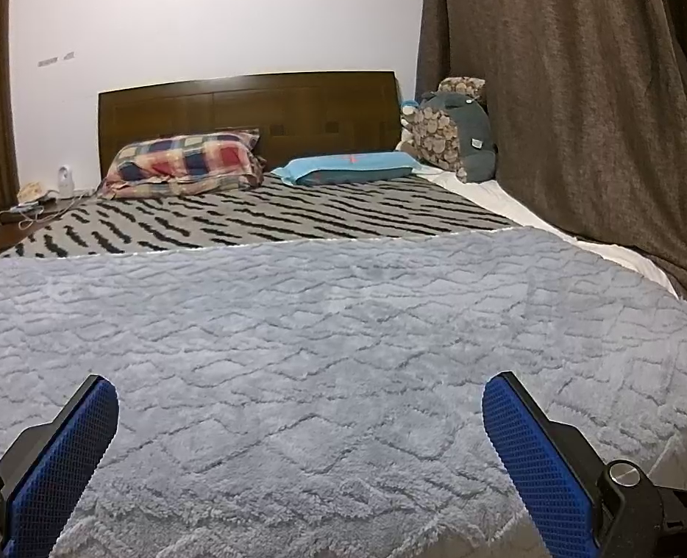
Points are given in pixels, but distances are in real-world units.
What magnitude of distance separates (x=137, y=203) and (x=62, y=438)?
1698mm

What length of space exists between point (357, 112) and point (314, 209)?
96.9cm

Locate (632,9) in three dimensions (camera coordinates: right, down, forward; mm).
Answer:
(740, -640, 804)

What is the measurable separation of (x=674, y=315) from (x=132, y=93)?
2215 mm

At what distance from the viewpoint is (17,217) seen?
163.4 centimetres

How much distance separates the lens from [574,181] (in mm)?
1089

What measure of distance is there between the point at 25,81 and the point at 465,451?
99.17 inches

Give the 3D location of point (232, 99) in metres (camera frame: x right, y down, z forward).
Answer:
(-0.510, -0.844, 1.971)

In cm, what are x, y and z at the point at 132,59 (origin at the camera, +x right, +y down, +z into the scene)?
(-101.5, -107.0, 185.2)

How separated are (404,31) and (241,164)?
112.5 centimetres

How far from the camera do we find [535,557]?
344 millimetres

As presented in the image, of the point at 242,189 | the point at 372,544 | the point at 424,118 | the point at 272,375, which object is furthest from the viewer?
the point at 424,118

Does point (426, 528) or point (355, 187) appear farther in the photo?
point (355, 187)

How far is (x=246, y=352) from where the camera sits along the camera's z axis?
53.1 cm

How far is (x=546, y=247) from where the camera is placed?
0.90m

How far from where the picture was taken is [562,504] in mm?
79

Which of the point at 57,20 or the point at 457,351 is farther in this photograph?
the point at 57,20

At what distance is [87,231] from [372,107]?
4.745 feet

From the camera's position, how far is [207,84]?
1.93 meters

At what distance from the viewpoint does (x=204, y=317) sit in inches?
24.62

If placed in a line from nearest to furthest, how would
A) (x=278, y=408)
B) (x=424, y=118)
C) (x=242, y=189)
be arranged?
1. (x=278, y=408)
2. (x=242, y=189)
3. (x=424, y=118)

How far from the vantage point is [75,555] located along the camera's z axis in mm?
283

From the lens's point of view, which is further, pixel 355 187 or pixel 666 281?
pixel 355 187
